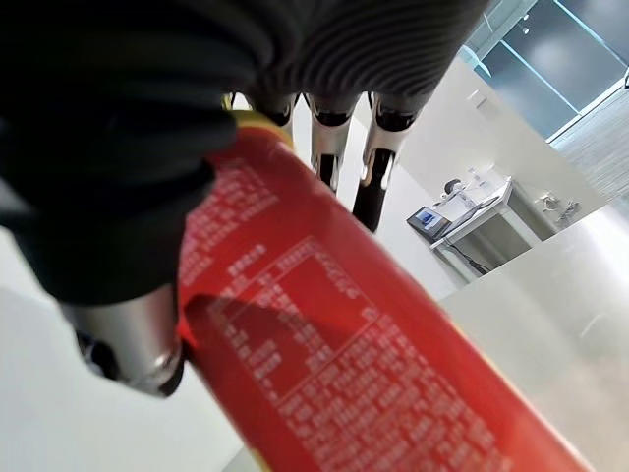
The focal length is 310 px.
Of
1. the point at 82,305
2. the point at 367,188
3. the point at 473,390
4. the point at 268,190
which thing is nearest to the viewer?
the point at 82,305

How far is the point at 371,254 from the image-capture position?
3.80 inches

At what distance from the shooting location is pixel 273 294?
87 millimetres

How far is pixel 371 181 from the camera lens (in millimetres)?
149

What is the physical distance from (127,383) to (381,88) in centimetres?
10.4

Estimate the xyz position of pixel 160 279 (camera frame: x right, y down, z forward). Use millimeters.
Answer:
(-29, 6, 64)

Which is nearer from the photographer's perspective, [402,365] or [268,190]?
[402,365]

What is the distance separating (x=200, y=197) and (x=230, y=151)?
5.1 cm

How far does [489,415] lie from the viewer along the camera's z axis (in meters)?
0.079

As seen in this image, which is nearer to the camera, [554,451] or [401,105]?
[554,451]

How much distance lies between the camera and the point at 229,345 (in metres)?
0.085

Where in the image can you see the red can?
(334, 354)

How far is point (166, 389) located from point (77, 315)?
37 millimetres

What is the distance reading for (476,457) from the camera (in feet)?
0.260

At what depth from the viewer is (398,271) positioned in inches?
3.80

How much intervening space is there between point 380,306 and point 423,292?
1.7cm

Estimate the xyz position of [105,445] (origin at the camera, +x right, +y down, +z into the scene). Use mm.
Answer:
(-320, 322, 513)

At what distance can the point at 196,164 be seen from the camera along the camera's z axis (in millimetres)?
61
